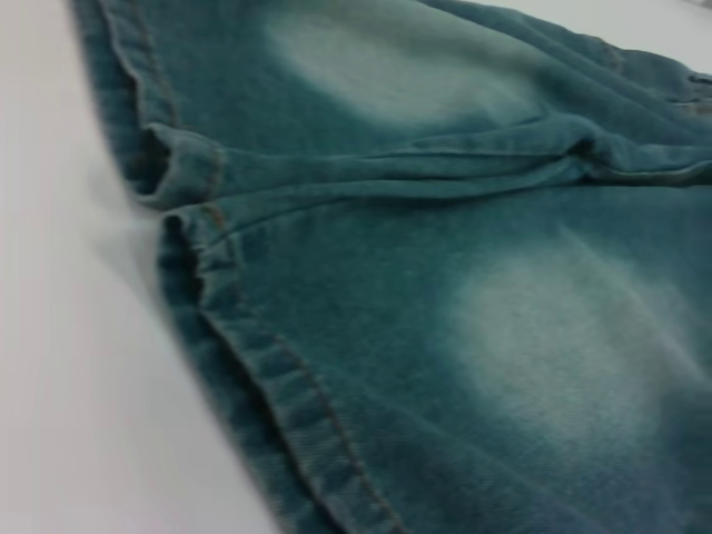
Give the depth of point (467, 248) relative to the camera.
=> 30.3 cm
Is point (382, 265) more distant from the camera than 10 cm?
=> yes
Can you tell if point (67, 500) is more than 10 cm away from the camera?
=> yes
